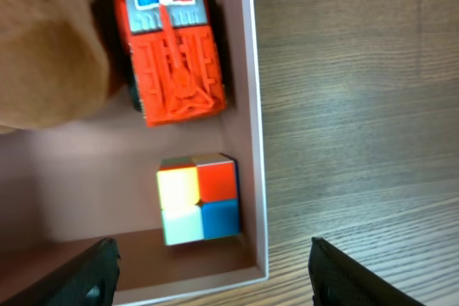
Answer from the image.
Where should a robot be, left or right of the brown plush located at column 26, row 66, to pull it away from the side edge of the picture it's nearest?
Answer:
right
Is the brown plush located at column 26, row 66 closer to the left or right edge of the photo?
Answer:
left
